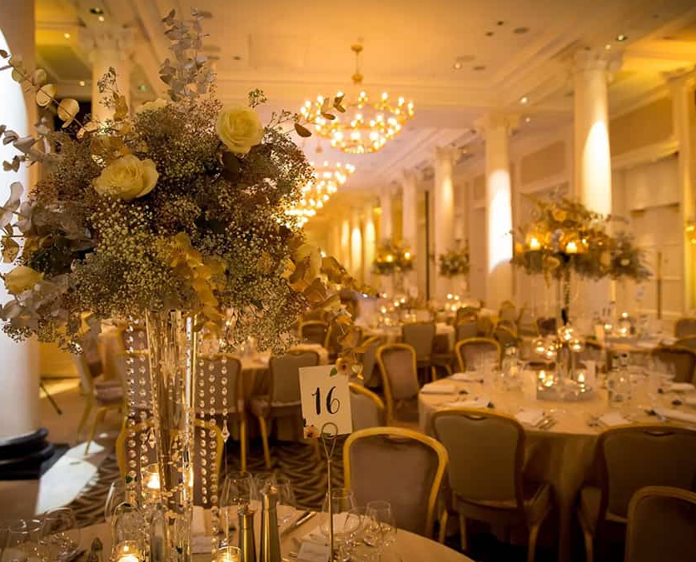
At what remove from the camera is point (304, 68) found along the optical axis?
9380 mm

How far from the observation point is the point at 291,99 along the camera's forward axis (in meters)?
9.87

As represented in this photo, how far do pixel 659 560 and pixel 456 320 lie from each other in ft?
24.6

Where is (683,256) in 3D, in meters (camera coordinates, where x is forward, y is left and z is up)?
(9.50, -5.23, 0.39)

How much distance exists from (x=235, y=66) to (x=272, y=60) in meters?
0.64

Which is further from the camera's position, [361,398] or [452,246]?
[452,246]

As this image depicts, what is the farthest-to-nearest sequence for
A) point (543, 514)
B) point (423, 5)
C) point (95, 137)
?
point (423, 5)
point (543, 514)
point (95, 137)

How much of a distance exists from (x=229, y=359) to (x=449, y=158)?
10802 millimetres

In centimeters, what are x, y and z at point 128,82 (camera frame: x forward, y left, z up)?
(727, 264, 240)

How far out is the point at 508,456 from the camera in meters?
3.06

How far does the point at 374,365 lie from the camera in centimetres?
734

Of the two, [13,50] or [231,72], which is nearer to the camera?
[13,50]

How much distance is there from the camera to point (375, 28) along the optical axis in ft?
25.3

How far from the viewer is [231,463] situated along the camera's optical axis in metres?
5.14

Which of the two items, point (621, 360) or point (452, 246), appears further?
point (452, 246)

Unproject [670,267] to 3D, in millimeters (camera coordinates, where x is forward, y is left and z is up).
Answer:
(10341, -5483, 227)

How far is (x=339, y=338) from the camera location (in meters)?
1.44

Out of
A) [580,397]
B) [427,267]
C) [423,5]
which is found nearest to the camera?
[580,397]

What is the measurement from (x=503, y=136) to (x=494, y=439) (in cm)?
895

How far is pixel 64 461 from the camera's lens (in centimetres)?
510

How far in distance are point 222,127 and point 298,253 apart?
1.09 feet

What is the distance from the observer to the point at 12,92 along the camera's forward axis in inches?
169

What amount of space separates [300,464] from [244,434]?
550mm
